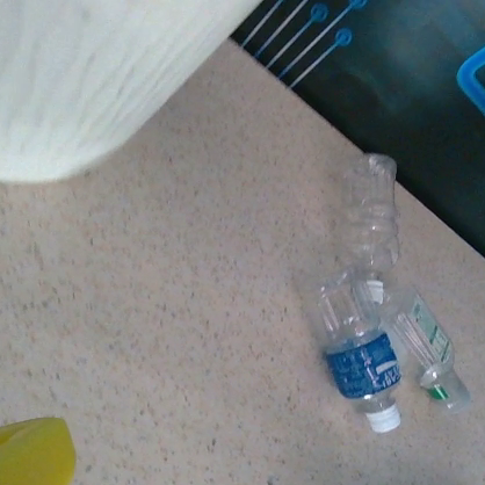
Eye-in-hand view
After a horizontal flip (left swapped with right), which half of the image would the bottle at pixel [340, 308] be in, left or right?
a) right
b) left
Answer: b)
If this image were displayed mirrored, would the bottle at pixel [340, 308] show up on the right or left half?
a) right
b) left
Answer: b)
